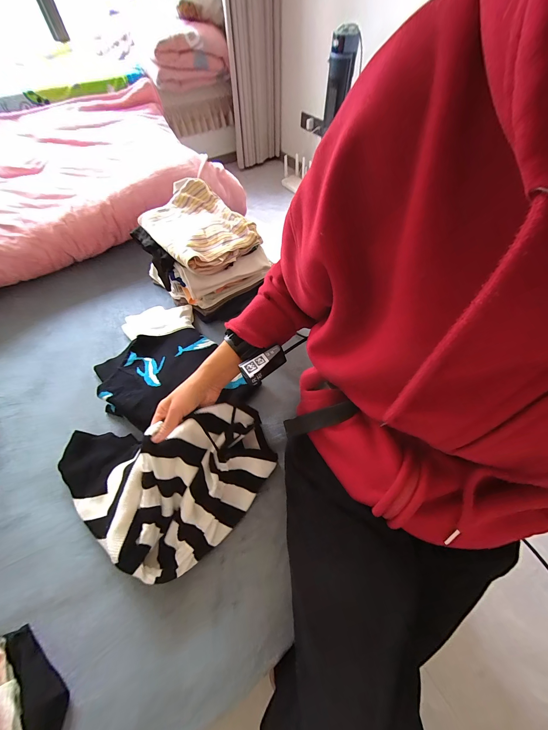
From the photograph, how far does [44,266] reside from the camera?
678mm

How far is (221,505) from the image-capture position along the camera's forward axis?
40.6cm

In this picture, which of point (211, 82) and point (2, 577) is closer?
point (2, 577)

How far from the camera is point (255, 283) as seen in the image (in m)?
0.651

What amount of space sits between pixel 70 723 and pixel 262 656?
22.6 centimetres

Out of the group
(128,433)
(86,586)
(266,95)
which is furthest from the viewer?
(266,95)

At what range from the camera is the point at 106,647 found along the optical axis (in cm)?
33.4

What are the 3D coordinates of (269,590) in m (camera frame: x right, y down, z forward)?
(-0.006, 0.317, 0.369)

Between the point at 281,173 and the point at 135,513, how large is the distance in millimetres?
2669

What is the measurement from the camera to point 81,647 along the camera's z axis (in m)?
0.333

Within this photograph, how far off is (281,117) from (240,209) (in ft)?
6.507

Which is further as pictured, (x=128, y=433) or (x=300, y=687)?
(x=128, y=433)

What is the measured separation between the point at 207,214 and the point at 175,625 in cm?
72.9

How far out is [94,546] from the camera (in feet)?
1.282

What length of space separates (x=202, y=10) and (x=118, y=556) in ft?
9.753

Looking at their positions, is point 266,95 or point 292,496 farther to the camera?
point 266,95

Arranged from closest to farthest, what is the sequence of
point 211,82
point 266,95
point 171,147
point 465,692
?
point 465,692 → point 171,147 → point 211,82 → point 266,95

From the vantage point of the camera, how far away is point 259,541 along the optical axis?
15.71 inches

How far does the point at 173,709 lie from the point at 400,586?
303mm

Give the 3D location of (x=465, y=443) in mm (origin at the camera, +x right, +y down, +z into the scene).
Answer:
(154, 63, 210)

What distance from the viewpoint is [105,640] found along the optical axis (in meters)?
0.337

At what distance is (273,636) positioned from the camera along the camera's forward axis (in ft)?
1.131

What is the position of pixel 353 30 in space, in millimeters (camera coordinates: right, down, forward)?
(370, -1559, 1218)
